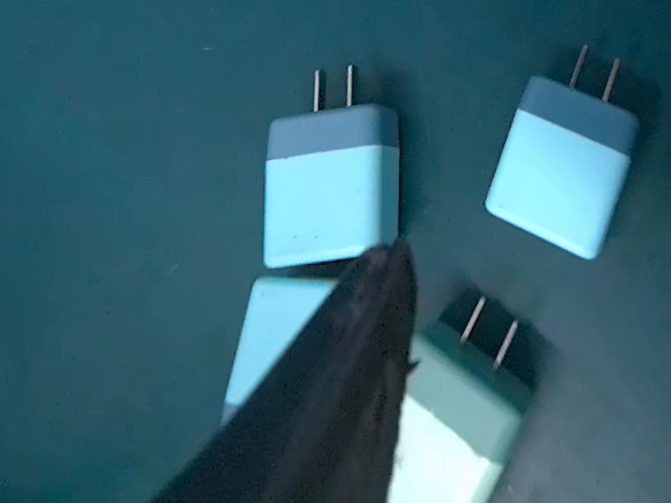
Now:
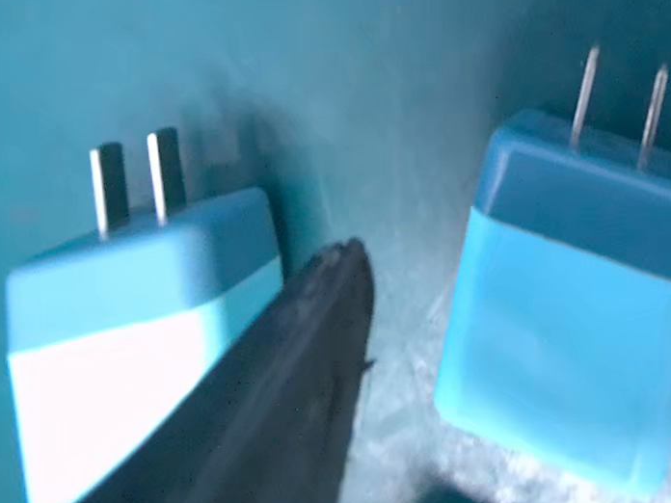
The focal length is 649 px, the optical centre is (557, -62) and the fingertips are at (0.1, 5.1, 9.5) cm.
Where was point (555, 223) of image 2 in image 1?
[560, 117]
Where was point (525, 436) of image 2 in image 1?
[531, 216]
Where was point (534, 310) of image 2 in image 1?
[541, 158]
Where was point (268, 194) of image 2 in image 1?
[397, 113]
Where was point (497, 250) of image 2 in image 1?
[528, 127]
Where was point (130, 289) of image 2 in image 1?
[333, 133]
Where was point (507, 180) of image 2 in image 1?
[537, 95]
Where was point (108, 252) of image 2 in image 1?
[323, 115]
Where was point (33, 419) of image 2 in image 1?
[274, 190]
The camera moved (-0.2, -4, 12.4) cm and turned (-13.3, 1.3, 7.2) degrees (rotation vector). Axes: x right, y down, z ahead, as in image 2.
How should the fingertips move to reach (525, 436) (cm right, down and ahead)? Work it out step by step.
Same point in image 1: (531, 216)
Lens distortion: small
Corrected for the turn = (531, 216) rotated by (13.3, -1.3, -7.2) degrees = (542, 53)
Disparity in y = 53 − 436 = -383 px
Pixels from centre = 53 − (-62) = 115 px
Depth = (focal length × move down − pixels from centre × move ahead) / disparity = (649 × (-4) − 115 × 12.4) / (-383) = (-2596 − 1426) / (-383) = -4022 / (-383) = 10.5 cm
Right of the camera ≈ -0.5 cm
Down from the camera ≈ 7.5 cm
From the fingertips = (right, down, depth) − fingertips = (-0.5, 7.5, 10.5) − (0.1, 5.1, 9.5) = (-0.6, 2.4, 1.0) cm
Between the fingers? no
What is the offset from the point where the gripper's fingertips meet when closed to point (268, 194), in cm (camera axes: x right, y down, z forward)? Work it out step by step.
Same point in image 1: (397, 113)
Lens distortion: small
Corrected for the turn = (397, 113) rotated by (13.3, -1.3, -7.2) degrees = (401, -22)
Disparity in y = -22 − 194 = -216 px
Pixels from centre = -22 − (-62) = 40 px
Depth = (focal length × move down − pixels from centre × move ahead) / disparity = (649 × (-4) − 40 × 12.4) / (-216) = (-2596 − 496) / (-216) = -3092 / (-216) = 14.3 cm
Right of the camera ≈ -6.4 cm
Down from the camera ≈ 5.3 cm
From the fingertips = (right, down, depth) − fingertips = (-6.4, 5.3, 14.3) − (0.1, 5.1, 9.5) = (-6.5, 0.2, 4.8) cm
Between the fingers? no
